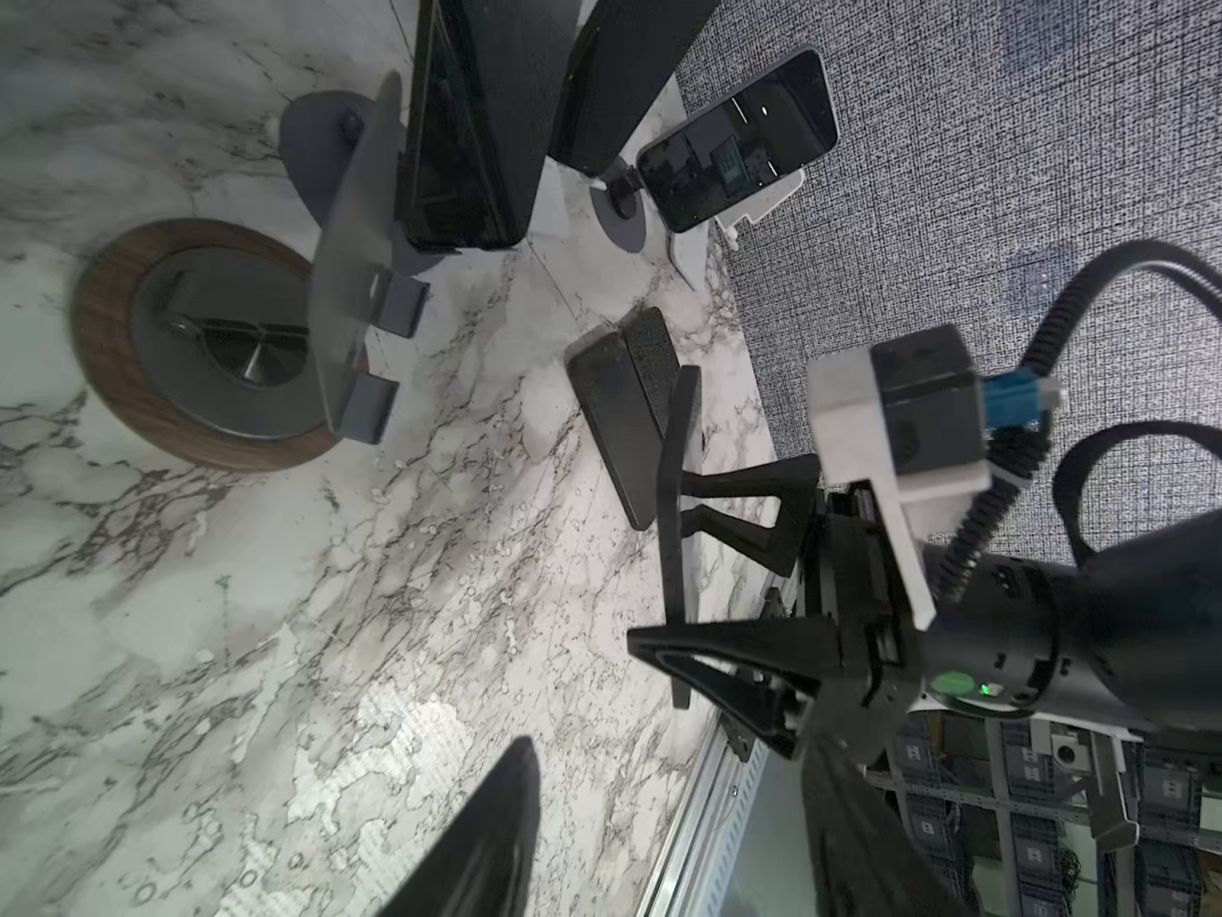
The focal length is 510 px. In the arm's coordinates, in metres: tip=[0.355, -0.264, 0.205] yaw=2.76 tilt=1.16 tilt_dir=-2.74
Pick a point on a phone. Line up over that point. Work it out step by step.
Phone: pixel (748, 141)
Going straight down, the gripper lands at: (221, 687)
Error right in the image ≈ 0.217 m
Error up in the image ≈ 0.342 m
Image right, in the arm's axes = (cos(yaw), sin(yaw)) = (cos(2.76), sin(2.76)) = (-0.928, 0.372)
Image up, in the arm's axes = (-sin(yaw), cos(yaw)) = (-0.372, -0.928)
Move = error right × image right + error up × image up = 0.217 × (-0.928, 0.372) + 0.342 × (-0.372, -0.928) = (-0.329, -0.237) m
Target = tip + move = (0.355, -0.264) + (-0.329, -0.237) = (0.026, -0.501) m
Length of the move = √((-0.329)² + (-0.237)²) = 0.405 m
Lined up before the move (within 0.02 m)? 0.405 ≥ 0.02, so no
